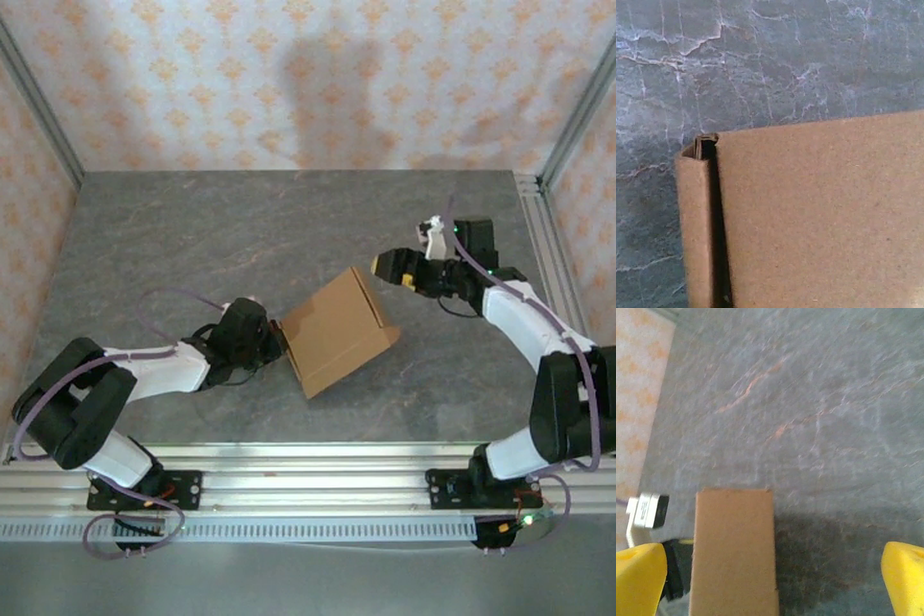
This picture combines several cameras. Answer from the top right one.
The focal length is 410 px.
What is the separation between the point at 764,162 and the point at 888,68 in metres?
0.135

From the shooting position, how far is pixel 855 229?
102mm

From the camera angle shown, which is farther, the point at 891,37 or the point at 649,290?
the point at 891,37

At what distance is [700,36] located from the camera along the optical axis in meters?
0.124

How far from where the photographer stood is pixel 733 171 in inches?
3.59

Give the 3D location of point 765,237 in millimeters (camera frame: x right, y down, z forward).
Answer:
(-1, 19, 96)

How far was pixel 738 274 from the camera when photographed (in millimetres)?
94

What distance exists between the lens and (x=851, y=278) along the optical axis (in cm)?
10.3

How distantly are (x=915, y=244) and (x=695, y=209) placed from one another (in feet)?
0.181

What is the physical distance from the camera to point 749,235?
94 mm

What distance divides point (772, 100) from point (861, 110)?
2.28 inches

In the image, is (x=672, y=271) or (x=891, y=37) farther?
(x=891, y=37)

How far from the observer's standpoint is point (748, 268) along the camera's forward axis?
95 millimetres

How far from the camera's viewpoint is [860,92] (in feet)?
0.626

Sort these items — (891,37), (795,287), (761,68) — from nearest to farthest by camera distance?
1. (795,287)
2. (761,68)
3. (891,37)

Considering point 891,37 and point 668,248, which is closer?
point 668,248

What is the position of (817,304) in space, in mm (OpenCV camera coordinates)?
(11, 37, 101)

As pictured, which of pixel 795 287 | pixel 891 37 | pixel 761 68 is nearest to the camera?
pixel 795 287

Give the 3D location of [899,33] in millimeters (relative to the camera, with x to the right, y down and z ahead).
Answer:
(61, -58, 217)

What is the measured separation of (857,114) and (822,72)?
0.098ft

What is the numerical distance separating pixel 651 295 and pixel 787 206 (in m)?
0.048

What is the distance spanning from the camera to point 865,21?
193 mm

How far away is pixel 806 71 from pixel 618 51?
79 mm
